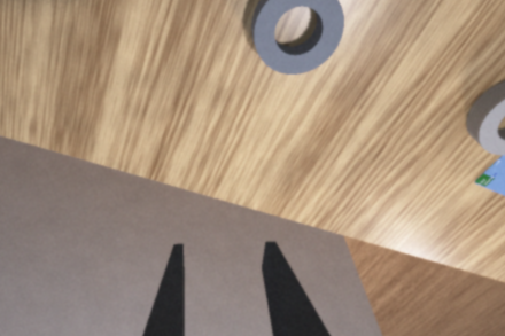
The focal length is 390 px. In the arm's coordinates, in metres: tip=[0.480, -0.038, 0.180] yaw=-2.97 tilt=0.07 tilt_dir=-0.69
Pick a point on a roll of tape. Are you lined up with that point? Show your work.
Roll of tape: pixel (318, 39)
Spot straight below the gripper: (214, 48)
Error right in the picture ≈ 0.071 m
Error up in the picture ≈ 0.011 m
Picture right, in the arm's axes = (cos(yaw), sin(yaw)) = (cos(-2.97), sin(-2.97)) = (-0.985, -0.171)
Picture up, in the arm's axes = (-sin(yaw), cos(yaw)) = (0.171, -0.985)
Move = error right × picture right + error up × picture up = 0.071 × (-0.985, -0.171) + 0.011 × (0.171, -0.985) = (-0.068, -0.023) m
Target = tip + move = (0.480, -0.038) + (-0.068, -0.023) = (0.412, -0.061) m
Distance to move = √((-0.068)² + (-0.023)²) = 0.072 m
Lined up (within 0.02 m)? 0.072 ≥ 0.02, so no
